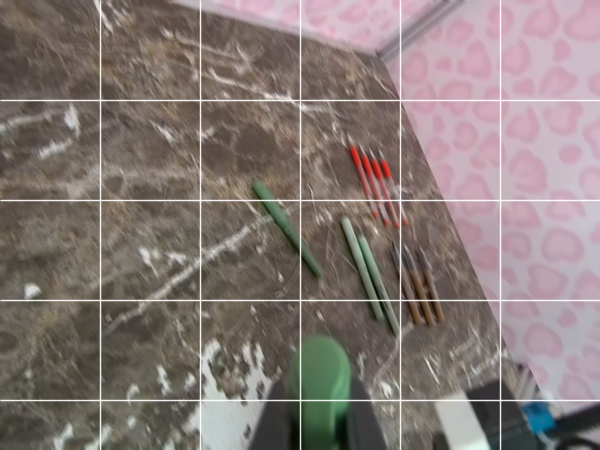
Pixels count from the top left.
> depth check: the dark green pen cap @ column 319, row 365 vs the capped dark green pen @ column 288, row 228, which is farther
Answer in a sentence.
Given the dark green pen cap @ column 319, row 365 and the capped dark green pen @ column 288, row 228, the farther one from the lens is the capped dark green pen.
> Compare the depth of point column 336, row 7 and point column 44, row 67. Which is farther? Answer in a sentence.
Of point column 336, row 7 and point column 44, row 67, the more distant from the viewpoint is point column 336, row 7.
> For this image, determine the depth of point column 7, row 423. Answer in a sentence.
The depth of point column 7, row 423 is 258 mm.
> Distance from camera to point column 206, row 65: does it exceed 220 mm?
Yes.
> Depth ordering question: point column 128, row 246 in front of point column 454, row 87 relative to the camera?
Yes.
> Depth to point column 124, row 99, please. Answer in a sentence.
Relative to the camera, point column 124, row 99 sits at a depth of 376 mm.
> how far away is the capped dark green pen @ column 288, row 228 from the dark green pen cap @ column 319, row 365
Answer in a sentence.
The segment joining the dark green pen cap @ column 319, row 365 and the capped dark green pen @ column 288, row 228 has a length of 381 mm.
